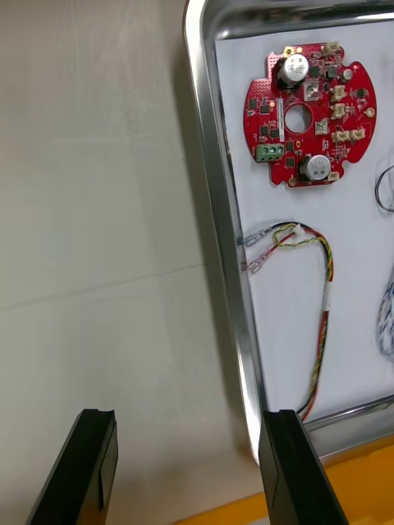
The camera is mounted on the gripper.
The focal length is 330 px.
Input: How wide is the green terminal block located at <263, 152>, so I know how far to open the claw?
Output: 1.1 cm
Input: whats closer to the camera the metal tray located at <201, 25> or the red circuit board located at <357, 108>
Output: the metal tray
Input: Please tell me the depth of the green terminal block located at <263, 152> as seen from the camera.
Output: 22.6 cm
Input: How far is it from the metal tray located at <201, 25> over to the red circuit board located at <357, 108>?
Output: 12.4 cm
